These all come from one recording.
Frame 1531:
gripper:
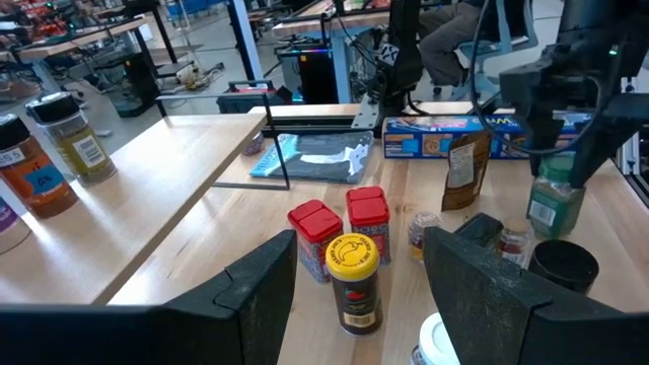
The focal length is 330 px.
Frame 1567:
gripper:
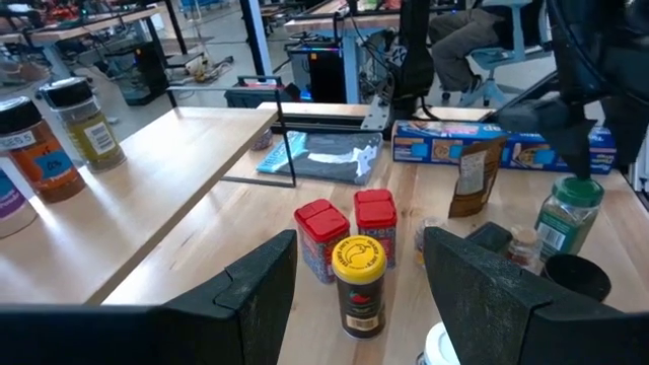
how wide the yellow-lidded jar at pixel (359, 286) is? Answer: 4.1 centimetres
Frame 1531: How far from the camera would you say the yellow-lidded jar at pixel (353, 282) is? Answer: 29.4 centimetres
